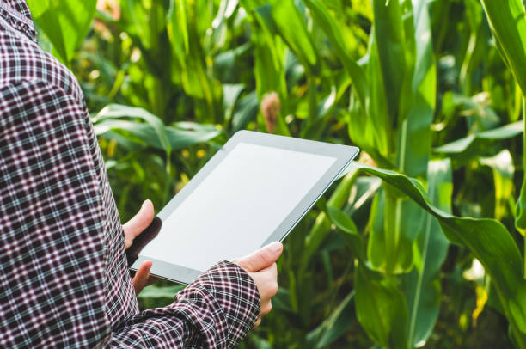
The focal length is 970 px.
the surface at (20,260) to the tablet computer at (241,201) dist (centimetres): 36.3
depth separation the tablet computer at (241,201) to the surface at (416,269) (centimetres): 36.3
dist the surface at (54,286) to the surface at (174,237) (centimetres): 29.7
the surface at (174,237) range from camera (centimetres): 115.4
